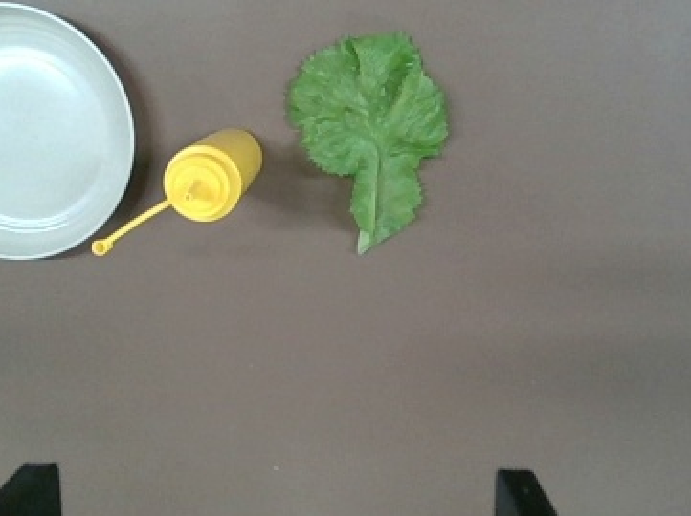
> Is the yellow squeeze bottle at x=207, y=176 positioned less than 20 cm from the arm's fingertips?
No.
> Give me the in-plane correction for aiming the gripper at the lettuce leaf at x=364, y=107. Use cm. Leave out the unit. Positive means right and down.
[3.8, -9.6]
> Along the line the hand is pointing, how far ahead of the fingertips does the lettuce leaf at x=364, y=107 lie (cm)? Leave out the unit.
41.4
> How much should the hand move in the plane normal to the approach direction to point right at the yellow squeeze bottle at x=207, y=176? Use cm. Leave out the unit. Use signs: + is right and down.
[-6.1, -5.2]
